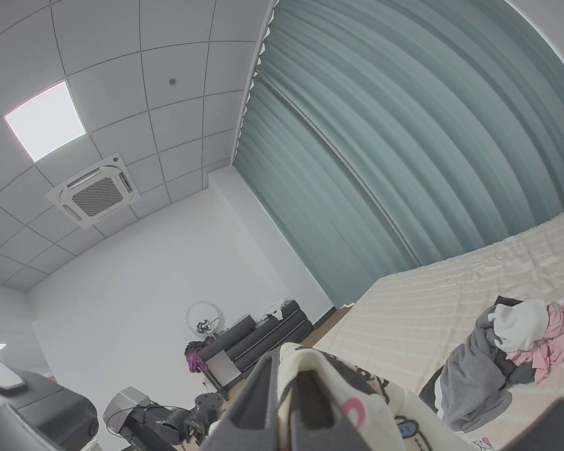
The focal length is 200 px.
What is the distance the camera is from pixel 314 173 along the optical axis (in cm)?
205.2

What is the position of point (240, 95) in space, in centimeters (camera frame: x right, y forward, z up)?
(-49.5, 222.4, 160.3)

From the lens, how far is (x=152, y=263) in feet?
8.700

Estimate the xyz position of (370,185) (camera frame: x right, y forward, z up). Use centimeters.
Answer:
(74.4, 160.8, 34.5)

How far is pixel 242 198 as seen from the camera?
3172 mm

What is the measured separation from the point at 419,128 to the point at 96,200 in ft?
10.639

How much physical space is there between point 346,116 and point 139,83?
5.836ft

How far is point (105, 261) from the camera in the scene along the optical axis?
94.70 inches

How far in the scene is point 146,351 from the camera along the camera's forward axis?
6.917ft

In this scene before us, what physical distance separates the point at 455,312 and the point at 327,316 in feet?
7.781

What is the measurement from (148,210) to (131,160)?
1.115 m

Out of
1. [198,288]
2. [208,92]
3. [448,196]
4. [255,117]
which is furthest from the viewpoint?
[198,288]

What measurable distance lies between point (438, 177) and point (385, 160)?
41.2cm

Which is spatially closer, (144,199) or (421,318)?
(421,318)

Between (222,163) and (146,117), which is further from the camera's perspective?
(222,163)

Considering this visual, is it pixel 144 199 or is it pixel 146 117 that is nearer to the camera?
pixel 146 117

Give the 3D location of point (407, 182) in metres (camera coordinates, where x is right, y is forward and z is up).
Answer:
(0.929, 1.341, 0.332)

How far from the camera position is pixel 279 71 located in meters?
1.745

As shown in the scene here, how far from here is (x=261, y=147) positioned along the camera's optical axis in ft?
8.377

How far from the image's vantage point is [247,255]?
3.138m

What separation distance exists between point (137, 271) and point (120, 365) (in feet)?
4.632

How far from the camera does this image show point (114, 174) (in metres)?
1.843

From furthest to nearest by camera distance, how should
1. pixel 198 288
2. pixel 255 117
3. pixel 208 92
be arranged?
pixel 198 288, pixel 255 117, pixel 208 92
